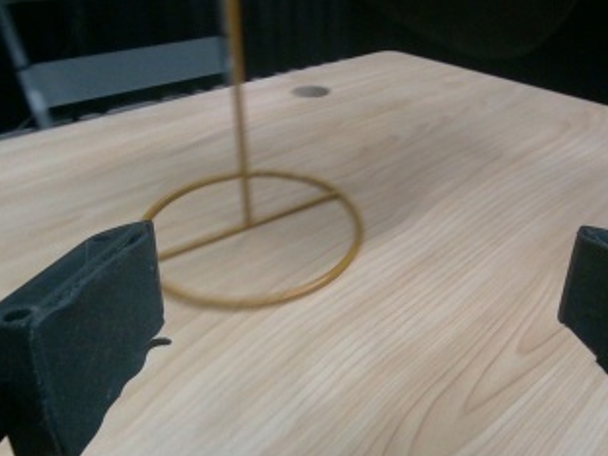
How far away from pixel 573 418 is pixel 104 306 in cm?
20.5

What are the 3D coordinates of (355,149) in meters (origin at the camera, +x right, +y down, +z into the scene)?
(0.051, -0.078, 0.415)

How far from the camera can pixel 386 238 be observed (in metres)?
0.29

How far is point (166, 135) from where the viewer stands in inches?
17.63

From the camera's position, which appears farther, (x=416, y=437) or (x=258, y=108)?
(x=258, y=108)

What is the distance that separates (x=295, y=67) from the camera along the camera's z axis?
2551 mm

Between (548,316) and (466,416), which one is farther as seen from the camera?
(548,316)

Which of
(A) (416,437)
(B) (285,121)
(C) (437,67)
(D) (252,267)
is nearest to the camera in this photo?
(A) (416,437)

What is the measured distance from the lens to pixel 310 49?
2.55 m

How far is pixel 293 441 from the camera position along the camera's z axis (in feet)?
0.60

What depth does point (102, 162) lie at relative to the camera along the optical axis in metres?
0.40

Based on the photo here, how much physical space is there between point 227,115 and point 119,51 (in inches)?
53.73

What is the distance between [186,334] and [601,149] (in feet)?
1.39

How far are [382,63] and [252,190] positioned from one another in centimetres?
42.5

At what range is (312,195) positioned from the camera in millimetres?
343

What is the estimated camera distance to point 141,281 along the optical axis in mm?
81

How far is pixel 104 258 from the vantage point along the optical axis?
74mm

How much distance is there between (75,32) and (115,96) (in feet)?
1.02

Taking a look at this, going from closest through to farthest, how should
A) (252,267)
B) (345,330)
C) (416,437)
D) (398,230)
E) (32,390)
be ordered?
(32,390), (416,437), (345,330), (252,267), (398,230)

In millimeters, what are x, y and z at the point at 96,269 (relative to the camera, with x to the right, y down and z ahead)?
(-34, 7, 71)

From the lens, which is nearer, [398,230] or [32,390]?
[32,390]

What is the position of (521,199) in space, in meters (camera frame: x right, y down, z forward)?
(0.176, -0.023, 0.334)

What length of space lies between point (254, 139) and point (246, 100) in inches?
4.80
